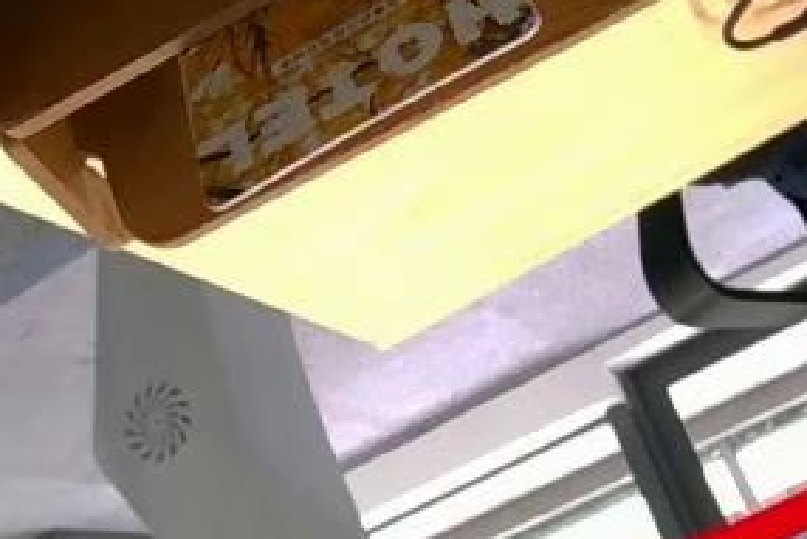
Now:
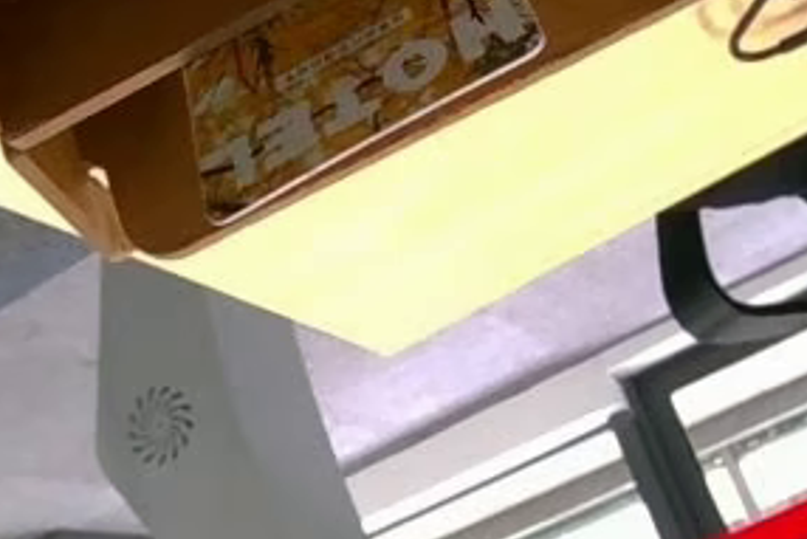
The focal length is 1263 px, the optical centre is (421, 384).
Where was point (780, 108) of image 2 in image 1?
[773, 97]
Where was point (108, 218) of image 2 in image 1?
[105, 207]
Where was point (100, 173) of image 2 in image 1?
[96, 162]
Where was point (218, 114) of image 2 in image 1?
[215, 100]
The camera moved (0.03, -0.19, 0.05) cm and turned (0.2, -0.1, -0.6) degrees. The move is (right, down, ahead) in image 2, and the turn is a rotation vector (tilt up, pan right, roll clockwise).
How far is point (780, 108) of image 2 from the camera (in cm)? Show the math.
In image 1: (773, 97)
Lens distortion: small
With the camera's turn undone = (773, 97) rotated by (-0.2, 0.1, 0.6) degrees = (778, 105)
Disparity in y = 105 - 108 = -3 px, too small to triangulate
Depth by eye ≈ 63.3 cm
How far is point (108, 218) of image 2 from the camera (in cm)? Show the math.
In image 1: (105, 207)
Lens distortion: small
With the camera's turn undone = (105, 207) rotated by (-0.2, 0.1, 0.6) degrees = (109, 208)
Disparity in y = 208 - 218 = -10 px
Pixels from centre = 208 - 384 = -176 px
Depth = (focal length · move down - pixels from centre · move ahead) / disparity = (1263 · (-0.19) - (-176) · 0.05) / (-10) = (-239.97 - (-8.8)) / (-10) = -231.17 / (-10) = 23.1 cm
